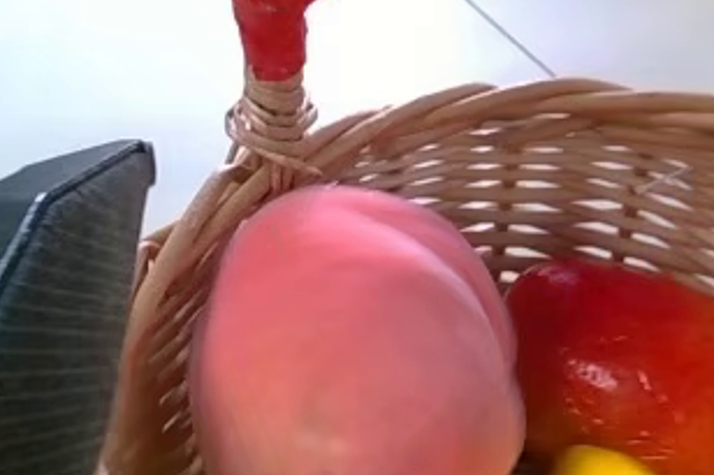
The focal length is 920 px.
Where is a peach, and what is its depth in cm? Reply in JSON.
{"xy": [353, 371], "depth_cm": 16.5}
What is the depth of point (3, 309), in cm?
6.5
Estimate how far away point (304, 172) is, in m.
0.200
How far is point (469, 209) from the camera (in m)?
0.233
